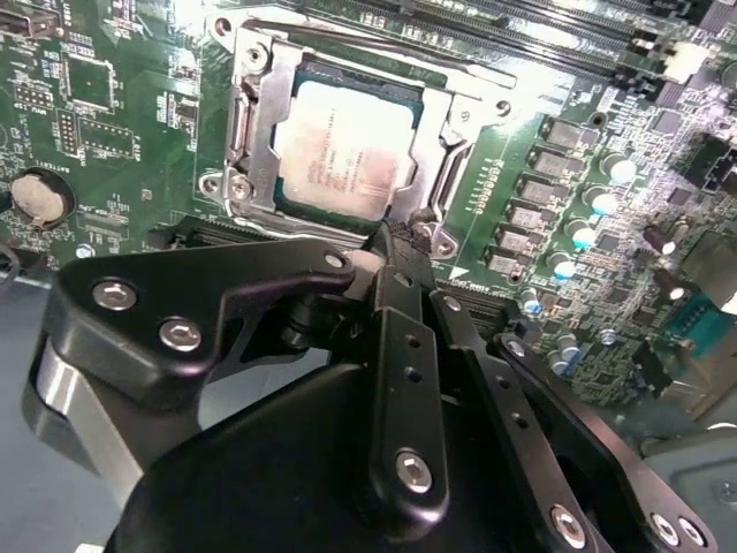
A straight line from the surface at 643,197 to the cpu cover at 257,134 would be 5.5 inches long.
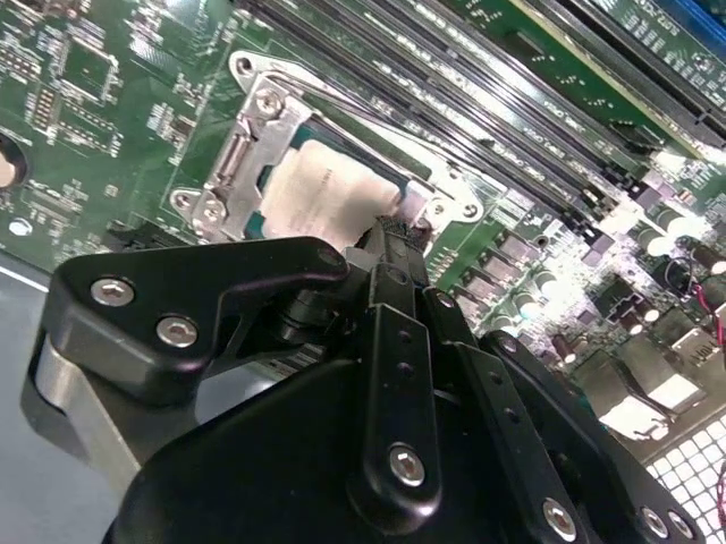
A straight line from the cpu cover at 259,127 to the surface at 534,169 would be 3.8 inches long.
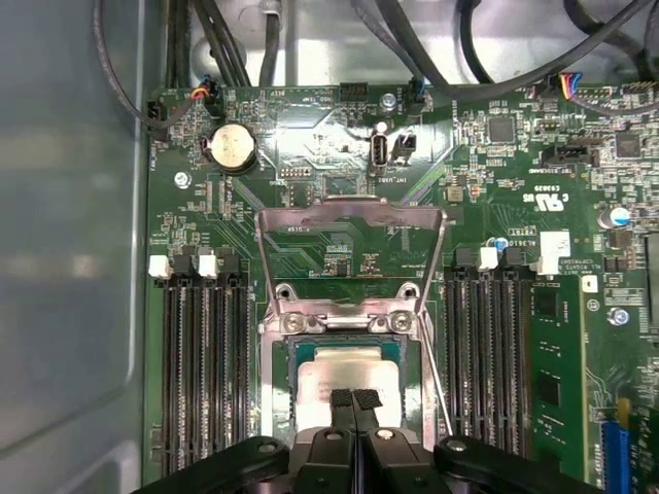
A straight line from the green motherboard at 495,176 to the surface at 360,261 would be 2.9 inches long.
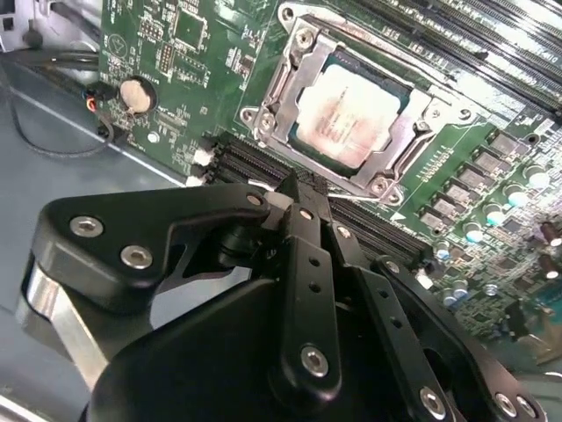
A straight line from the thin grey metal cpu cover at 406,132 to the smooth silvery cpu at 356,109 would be 1.0 inches long.
